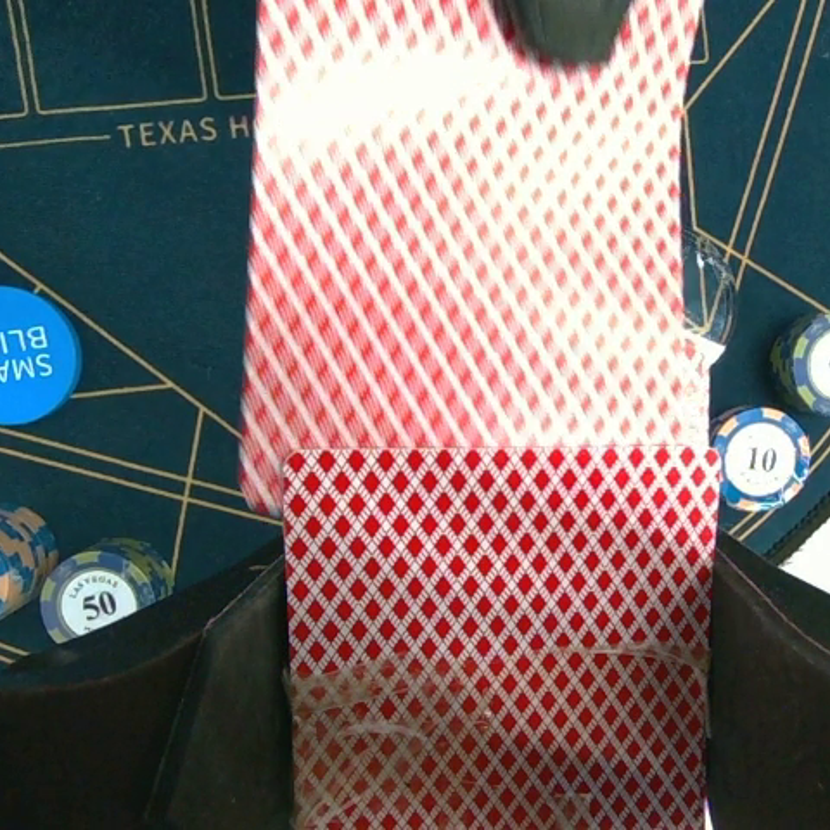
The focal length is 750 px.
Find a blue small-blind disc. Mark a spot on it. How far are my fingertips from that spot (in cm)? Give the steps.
Where the fingertips would meet: at (511, 516), depth ≈ 14.9 cm
Blue small-blind disc: at (2, 341), depth ≈ 26.5 cm
Ahead = object depth - fingertip depth = 26.5 - 14.9 = 11.6 cm
Right of the fingertips ≈ -18.5 cm
Down from the fingertips ≈ -4.8 cm
Distance = sqrt(ahead^2 + right^2 + down^2) = sqrt(11.6^2 + (-18.5)^2 + (-4.8)^2) = 22.4 cm
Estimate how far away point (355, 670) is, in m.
0.107
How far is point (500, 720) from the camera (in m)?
0.110
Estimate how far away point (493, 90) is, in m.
0.103
